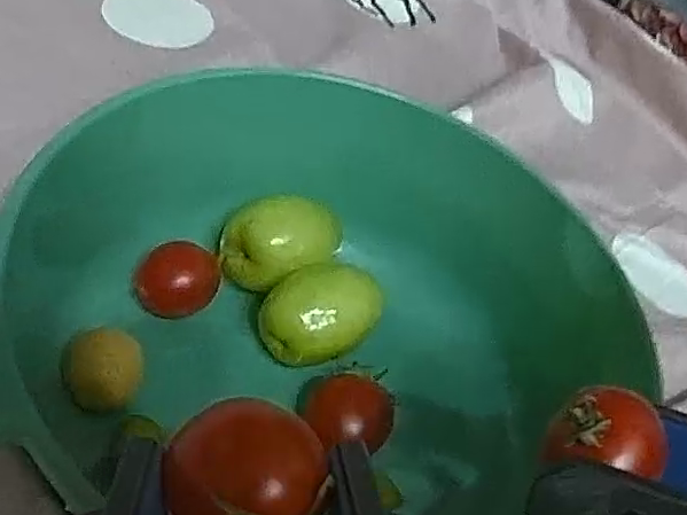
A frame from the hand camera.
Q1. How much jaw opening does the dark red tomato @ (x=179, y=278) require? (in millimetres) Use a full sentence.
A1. The true width of the dark red tomato @ (x=179, y=278) is 29 mm.

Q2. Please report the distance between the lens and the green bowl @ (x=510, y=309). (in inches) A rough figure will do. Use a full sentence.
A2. Measured from the camera, the green bowl @ (x=510, y=309) is 11 in away.

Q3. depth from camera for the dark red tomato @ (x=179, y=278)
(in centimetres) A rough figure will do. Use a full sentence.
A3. The z-distance from the camera to the dark red tomato @ (x=179, y=278) is 26 cm.

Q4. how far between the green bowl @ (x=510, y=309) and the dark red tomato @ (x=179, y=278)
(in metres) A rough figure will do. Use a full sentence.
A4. distance from the green bowl @ (x=510, y=309) to the dark red tomato @ (x=179, y=278) is roughly 0.13 m

